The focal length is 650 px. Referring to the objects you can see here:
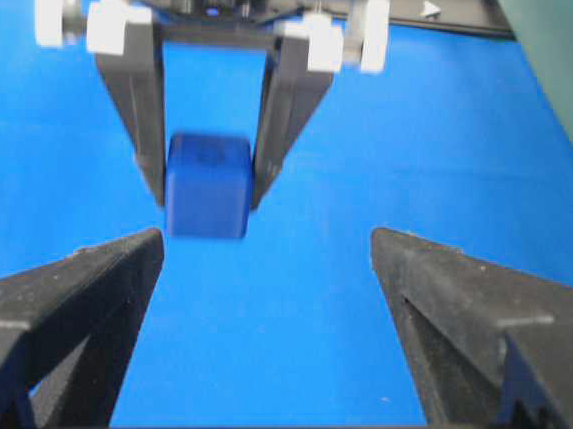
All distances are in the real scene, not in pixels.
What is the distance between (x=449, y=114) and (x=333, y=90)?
0.12 m

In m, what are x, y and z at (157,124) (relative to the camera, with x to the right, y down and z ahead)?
(-0.047, -0.033, 0.235)

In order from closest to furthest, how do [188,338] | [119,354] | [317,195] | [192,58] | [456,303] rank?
[456,303] < [119,354] < [188,338] < [317,195] < [192,58]

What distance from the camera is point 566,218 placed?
56.9 cm

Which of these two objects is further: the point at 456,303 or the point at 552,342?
the point at 456,303

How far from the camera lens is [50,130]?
0.55 m

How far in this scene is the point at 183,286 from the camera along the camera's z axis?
45.4cm

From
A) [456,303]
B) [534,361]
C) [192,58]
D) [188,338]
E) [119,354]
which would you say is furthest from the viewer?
[192,58]

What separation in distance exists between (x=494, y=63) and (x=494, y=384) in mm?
699

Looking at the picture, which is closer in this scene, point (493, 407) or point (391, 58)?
point (493, 407)

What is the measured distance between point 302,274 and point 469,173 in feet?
0.68

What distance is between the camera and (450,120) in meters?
0.65

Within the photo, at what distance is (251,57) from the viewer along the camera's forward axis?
67.2cm

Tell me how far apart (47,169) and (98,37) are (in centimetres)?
32.6

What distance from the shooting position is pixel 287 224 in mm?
512

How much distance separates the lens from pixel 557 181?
0.60 metres

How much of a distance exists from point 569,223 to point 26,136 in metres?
0.47

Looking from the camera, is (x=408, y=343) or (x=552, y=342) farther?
(x=408, y=343)

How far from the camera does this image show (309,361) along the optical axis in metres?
0.43

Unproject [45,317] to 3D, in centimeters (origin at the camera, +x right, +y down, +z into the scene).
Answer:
(-3.5, 1.5, 9.4)

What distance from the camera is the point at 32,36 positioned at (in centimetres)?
64.0

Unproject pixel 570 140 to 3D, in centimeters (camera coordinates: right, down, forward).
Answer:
(28.2, -7.4, 64.9)

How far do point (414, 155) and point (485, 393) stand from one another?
0.50 m
